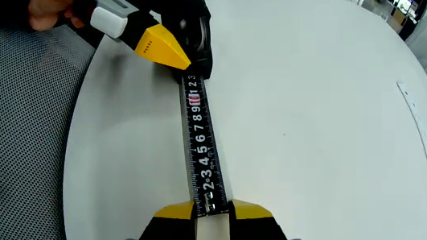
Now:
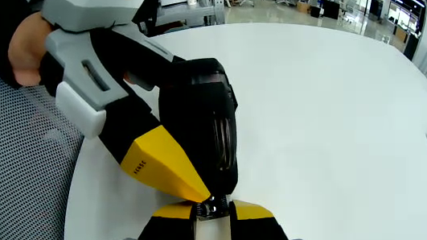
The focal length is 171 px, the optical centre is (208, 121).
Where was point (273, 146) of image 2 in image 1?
[241, 53]
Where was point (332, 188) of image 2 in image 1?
[291, 85]
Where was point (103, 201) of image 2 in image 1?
[107, 100]
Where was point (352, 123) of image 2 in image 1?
[314, 50]
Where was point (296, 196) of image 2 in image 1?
[259, 84]
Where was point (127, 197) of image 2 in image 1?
[128, 92]
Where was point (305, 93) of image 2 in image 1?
[272, 26]
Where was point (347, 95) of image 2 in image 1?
[313, 33]
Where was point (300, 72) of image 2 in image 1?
[271, 13]
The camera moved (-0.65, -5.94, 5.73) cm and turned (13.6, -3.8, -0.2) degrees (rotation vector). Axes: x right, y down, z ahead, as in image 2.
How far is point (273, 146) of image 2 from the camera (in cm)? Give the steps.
Match in image 1: (241, 53)
Lens distortion: too large to triangulate
Depth by eye ~ 15.4 cm
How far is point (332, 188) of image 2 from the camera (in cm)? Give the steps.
Match in image 1: (291, 85)
Lens distortion: too large to triangulate
Depth by eye ~ 11.6 cm
